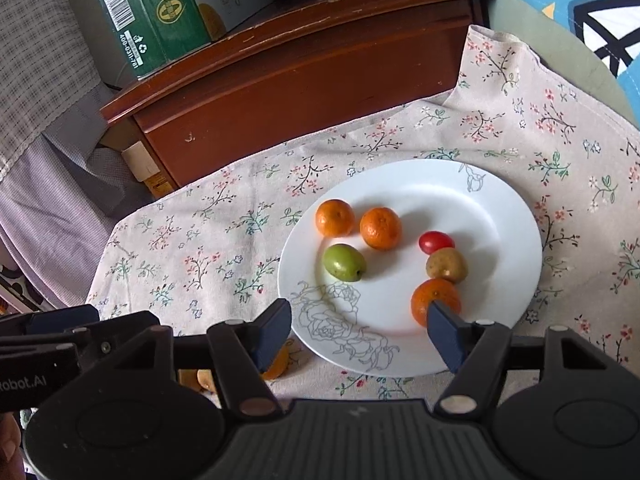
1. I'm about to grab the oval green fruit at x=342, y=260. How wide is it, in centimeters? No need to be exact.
3
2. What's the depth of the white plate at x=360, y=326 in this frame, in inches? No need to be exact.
9
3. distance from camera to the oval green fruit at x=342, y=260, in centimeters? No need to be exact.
25
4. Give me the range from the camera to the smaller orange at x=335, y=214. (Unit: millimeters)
277
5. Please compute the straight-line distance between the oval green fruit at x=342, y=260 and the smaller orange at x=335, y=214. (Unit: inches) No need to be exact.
2
